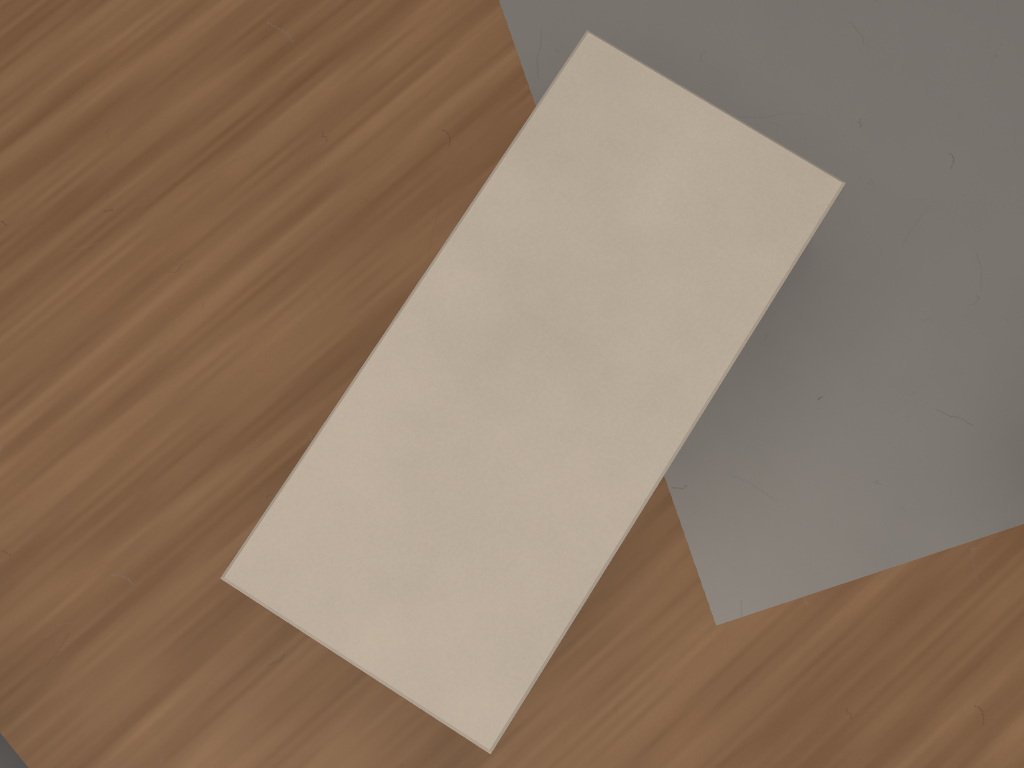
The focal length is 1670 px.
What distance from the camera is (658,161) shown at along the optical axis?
0.446 metres

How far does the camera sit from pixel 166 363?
1.604 ft

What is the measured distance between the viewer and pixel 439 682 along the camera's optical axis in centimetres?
41.7

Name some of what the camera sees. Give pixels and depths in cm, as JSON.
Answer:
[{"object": "box", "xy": [534, 389], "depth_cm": 43.3}]

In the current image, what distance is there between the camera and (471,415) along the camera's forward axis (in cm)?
43.1

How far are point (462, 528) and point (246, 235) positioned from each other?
0.127 metres

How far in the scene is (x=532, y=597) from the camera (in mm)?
422

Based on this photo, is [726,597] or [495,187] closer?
[495,187]

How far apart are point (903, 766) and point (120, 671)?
0.221m

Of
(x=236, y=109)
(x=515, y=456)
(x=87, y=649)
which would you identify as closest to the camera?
(x=515, y=456)

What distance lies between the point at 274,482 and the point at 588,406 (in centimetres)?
10.4

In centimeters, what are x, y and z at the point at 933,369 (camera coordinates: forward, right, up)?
(48.9, 12.3, 0.4)

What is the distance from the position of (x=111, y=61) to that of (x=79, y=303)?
7.6cm

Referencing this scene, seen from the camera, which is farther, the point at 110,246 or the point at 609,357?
the point at 110,246

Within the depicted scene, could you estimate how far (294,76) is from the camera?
507 millimetres

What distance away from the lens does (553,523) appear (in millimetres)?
425

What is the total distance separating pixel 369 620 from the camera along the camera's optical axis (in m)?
0.420

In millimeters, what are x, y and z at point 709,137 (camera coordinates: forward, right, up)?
(447, 53, 66)
